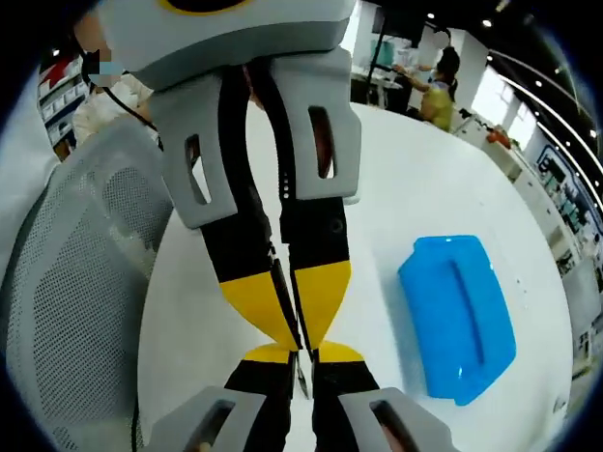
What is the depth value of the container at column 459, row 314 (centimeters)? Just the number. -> 17.4
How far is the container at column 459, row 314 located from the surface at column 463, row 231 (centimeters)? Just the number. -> 16.1
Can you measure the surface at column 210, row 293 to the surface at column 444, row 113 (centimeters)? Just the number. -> 209.2
